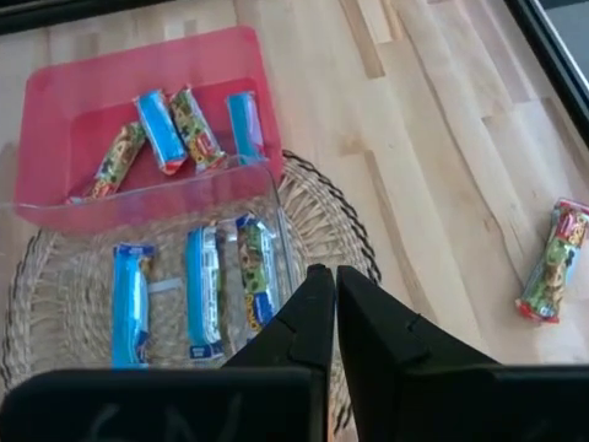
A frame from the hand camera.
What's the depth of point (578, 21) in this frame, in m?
Close to 1.525 m.
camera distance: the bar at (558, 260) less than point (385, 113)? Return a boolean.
true
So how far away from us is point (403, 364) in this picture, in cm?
About 6.0 cm.
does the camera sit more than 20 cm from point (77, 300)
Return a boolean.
true
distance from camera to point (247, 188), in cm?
40.4 cm.
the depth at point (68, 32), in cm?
I'd say 54.4 cm.
